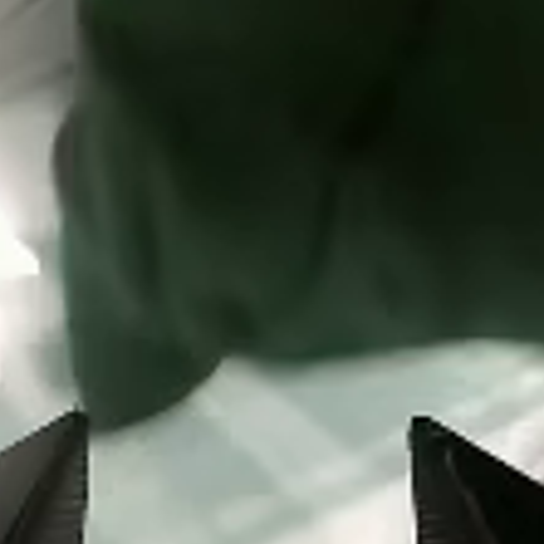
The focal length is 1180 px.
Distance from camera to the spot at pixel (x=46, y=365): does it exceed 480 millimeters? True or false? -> false
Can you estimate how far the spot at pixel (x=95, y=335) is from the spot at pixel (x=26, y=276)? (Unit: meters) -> 0.026 meters
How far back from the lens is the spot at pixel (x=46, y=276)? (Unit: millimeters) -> 218 millimeters
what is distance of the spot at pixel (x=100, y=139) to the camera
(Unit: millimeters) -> 211 millimeters
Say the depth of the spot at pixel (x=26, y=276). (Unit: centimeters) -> 21.5 centimeters
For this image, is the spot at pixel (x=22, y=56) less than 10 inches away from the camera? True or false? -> true
